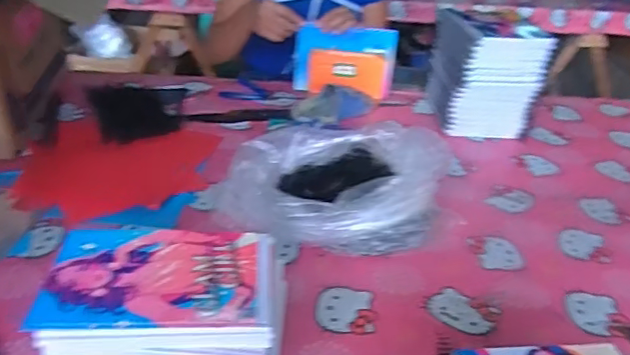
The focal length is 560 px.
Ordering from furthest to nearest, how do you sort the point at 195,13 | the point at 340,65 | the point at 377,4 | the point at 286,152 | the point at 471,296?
the point at 195,13
the point at 377,4
the point at 340,65
the point at 286,152
the point at 471,296

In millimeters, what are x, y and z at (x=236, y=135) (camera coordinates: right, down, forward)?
(-149, -79, 1072)

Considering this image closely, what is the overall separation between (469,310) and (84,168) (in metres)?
0.649

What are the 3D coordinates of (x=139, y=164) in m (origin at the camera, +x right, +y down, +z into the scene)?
(-0.299, -0.022, 0.967)

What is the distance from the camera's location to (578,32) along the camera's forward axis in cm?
242.4

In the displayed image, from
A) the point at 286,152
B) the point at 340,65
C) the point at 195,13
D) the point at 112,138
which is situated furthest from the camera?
the point at 195,13

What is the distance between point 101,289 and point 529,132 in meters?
0.913

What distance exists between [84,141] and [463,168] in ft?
2.232

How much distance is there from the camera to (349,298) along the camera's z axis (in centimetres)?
70.5

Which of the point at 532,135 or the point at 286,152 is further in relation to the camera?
the point at 532,135

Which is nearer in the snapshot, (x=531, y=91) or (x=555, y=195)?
(x=555, y=195)

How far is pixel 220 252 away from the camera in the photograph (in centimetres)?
59.3

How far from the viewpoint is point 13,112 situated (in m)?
0.971

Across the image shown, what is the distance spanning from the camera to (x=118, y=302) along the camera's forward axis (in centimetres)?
51.6

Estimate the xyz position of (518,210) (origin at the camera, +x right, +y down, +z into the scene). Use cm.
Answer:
(33.4, 5.4, 92.0)

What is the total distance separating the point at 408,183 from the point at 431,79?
1.897 feet

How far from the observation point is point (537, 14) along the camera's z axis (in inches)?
95.10

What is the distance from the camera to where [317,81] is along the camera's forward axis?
49.39 inches

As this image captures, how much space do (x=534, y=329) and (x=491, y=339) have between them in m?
0.060

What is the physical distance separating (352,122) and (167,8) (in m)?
1.398

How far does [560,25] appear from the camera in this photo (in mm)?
2380

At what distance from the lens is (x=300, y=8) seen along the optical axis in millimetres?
1363

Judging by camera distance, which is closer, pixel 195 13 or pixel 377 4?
pixel 377 4
